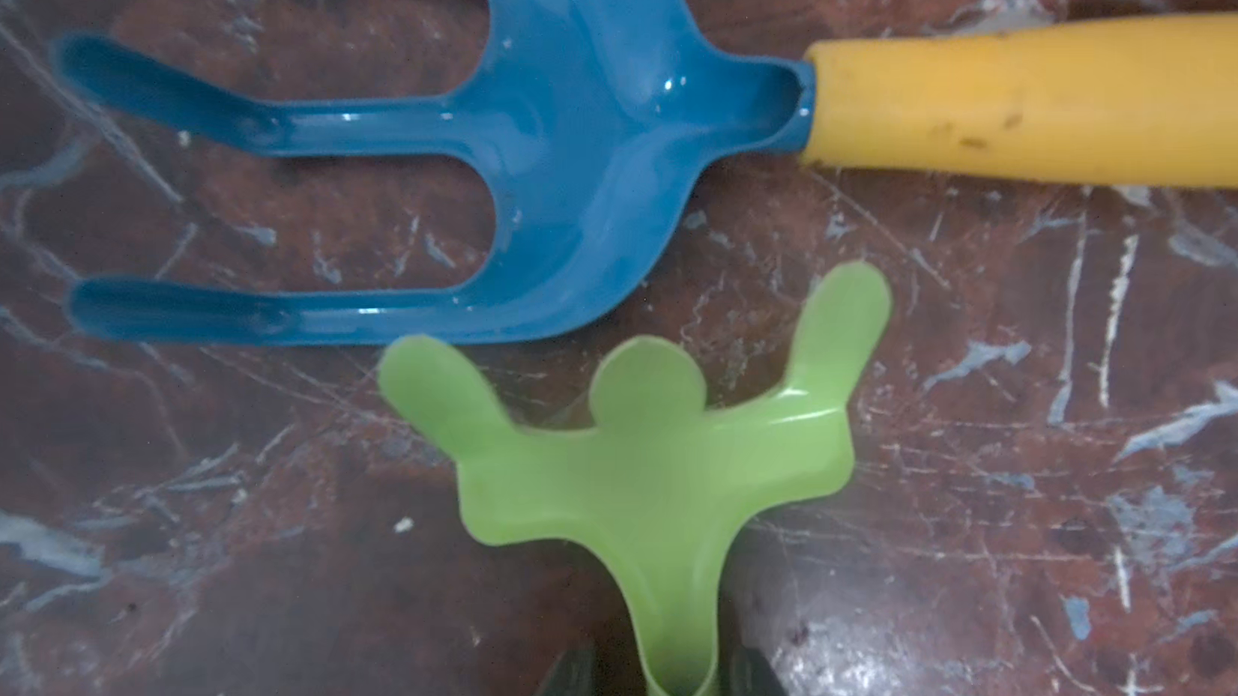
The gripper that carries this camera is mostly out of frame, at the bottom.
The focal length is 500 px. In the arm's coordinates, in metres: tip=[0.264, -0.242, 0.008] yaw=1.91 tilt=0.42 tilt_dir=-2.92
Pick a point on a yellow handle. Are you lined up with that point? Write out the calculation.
Yellow handle: pixel (1174, 100)
Where the gripper would land: (660, 674)
Error right in the image ≈ 0.078 m
Error up in the image ≈ 0.093 m
Image right, in the arm's axes = (cos(yaw), sin(yaw)) = (cos(1.91), sin(1.91)) = (-0.333, 0.943)
Image up, in the arm's axes = (-sin(yaw), cos(yaw)) = (-0.943, -0.333)
Move = error right × image right + error up × image up = 0.078 × (-0.333, 0.943) + 0.093 × (-0.943, -0.333) = (-0.114, 0.043) m
Goal = tip + move = (0.264, -0.242) + (-0.114, 0.043) = (0.150, -0.199) m
Distance to move = √((-0.114)² + 0.043²) = 0.122 m
Lined up (within 0.02 m)? 0.122 ≥ 0.02, so no
